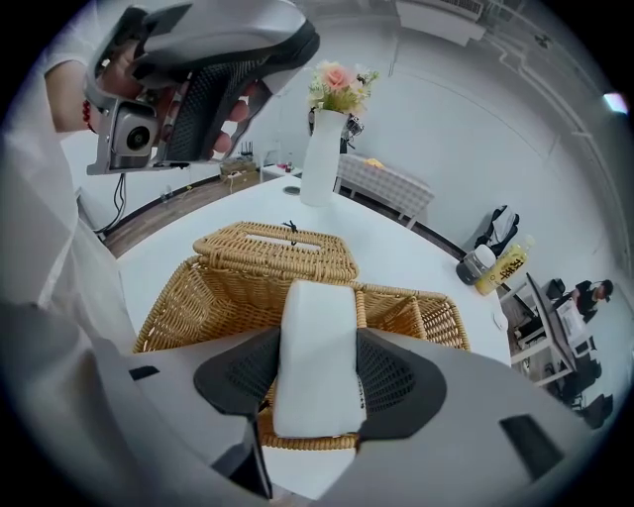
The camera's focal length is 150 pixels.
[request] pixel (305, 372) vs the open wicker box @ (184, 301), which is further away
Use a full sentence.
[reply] Of pixel (305, 372) and the open wicker box @ (184, 301), the one farther from the camera is the open wicker box @ (184, 301).
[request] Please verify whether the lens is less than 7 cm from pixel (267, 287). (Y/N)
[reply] N
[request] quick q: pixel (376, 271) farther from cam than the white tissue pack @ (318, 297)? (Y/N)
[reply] Y
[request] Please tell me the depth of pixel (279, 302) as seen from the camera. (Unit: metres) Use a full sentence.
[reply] In this image, the depth of pixel (279, 302) is roughly 0.156 m.
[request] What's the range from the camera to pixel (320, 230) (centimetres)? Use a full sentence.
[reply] Seen from the camera, pixel (320, 230) lies at a depth of 33.7 cm.
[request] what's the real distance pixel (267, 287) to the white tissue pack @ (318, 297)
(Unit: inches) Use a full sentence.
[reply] Measured point to point, pixel (267, 287) and the white tissue pack @ (318, 297) are 2.3 in apart.
